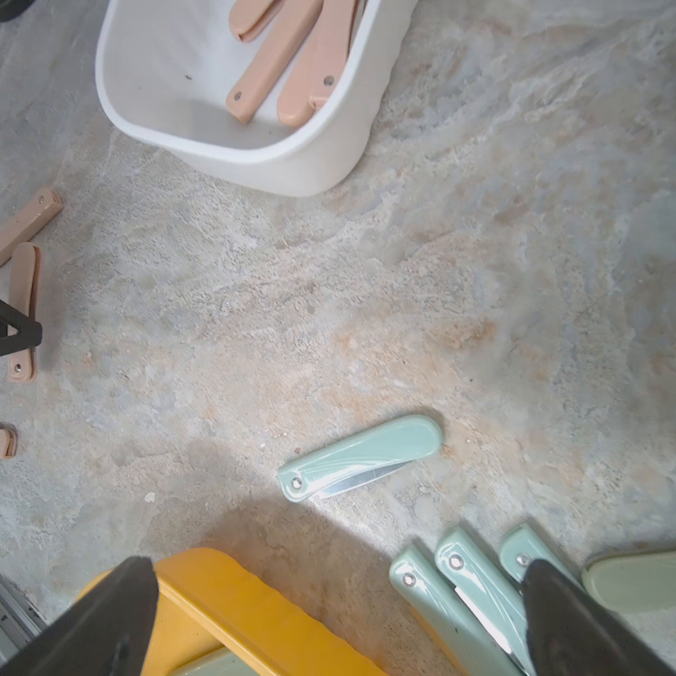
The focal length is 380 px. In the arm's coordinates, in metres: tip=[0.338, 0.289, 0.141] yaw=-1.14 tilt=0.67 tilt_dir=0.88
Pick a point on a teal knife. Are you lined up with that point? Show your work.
Teal knife: pixel (382, 449)
Going straight down, the gripper lands at: (410, 480)
Offset right in the image: about -0.014 m
Offset up in the image: about 0.016 m
Image right, in the arm's axes = (cos(yaw), sin(yaw)) = (cos(-1.14), sin(-1.14)) = (0.418, -0.909)
Image up, in the arm's axes = (-sin(yaw), cos(yaw)) = (0.909, 0.418)
Move = offset right * image right + offset up * image up = -0.014 * (0.418, -0.909) + 0.016 * (0.909, 0.418) = (0.009, 0.019) m
Goal = tip + move = (0.338, 0.289) + (0.009, 0.019) = (0.347, 0.308) m
Distance to move = sqrt(0.009^2 + 0.019^2) = 0.021 m
Lined up (within 0.02 m)? 0.021 >= 0.02, so no
